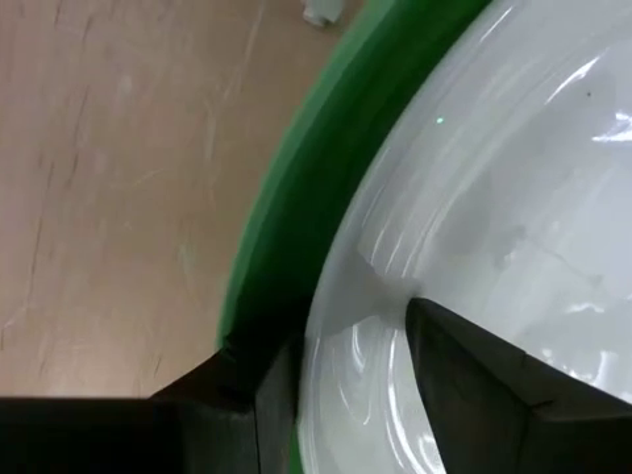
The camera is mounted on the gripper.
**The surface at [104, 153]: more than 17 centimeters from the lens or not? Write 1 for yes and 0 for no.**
0

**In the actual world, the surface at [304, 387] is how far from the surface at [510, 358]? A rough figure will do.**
5 centimeters

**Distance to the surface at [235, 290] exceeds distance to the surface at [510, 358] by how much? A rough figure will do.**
3 centimeters

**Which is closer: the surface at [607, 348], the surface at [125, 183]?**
the surface at [125, 183]

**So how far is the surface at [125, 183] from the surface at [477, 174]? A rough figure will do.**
8 centimeters

